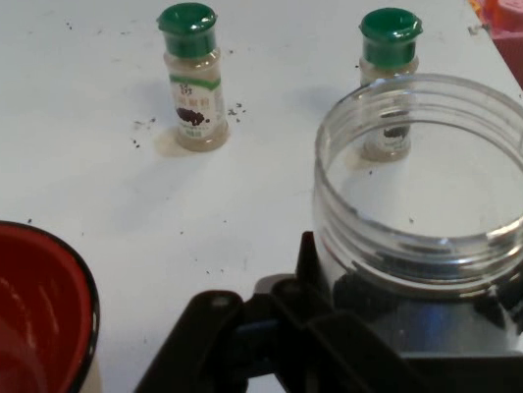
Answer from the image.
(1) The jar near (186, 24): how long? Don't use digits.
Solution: Four inches
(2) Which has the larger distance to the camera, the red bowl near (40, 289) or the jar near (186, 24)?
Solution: The jar
